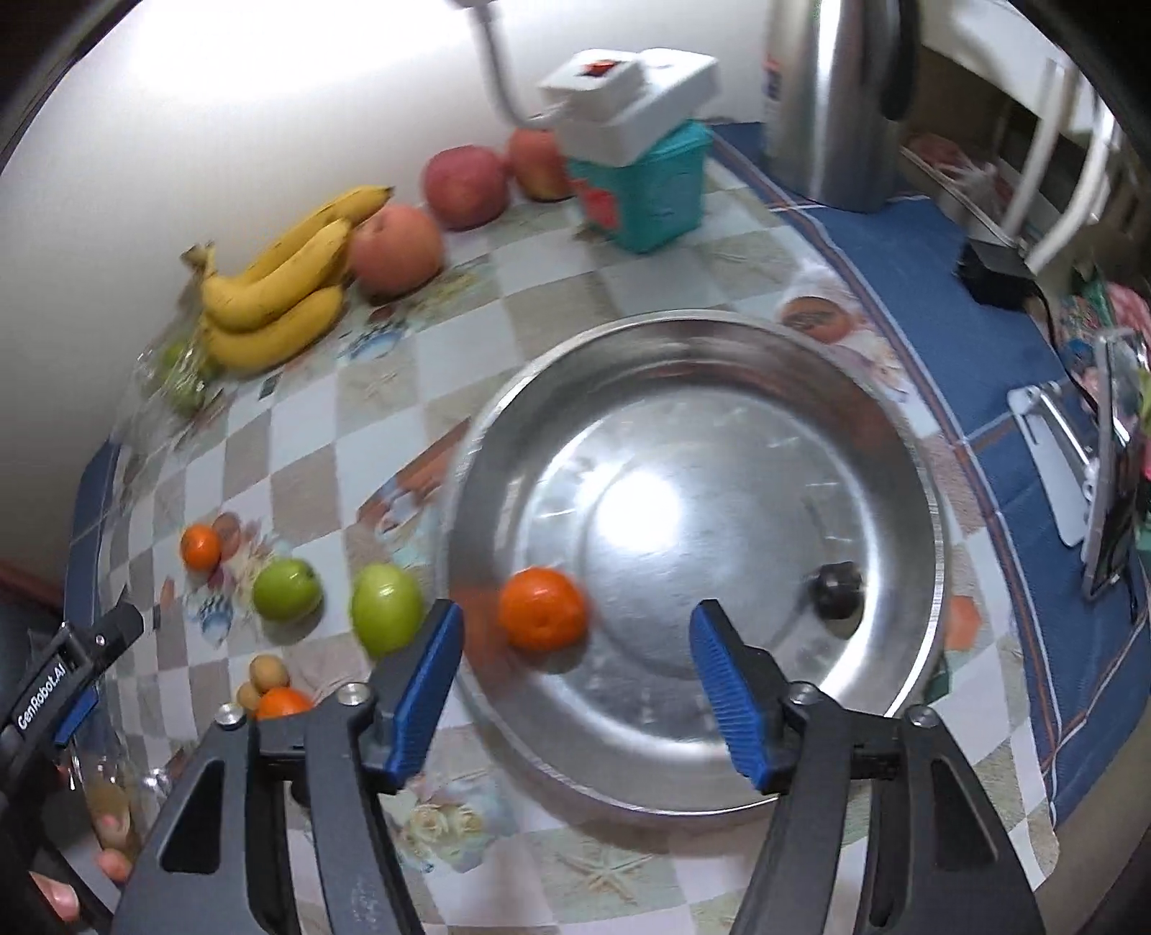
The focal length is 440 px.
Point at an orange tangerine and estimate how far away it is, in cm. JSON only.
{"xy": [540, 608], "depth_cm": 17.6}
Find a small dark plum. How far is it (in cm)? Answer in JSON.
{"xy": [834, 592], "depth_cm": 16.5}
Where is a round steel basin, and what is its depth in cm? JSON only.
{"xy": [720, 342], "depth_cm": 21.0}
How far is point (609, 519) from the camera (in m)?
0.214
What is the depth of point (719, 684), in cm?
9.0
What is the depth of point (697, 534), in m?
0.204
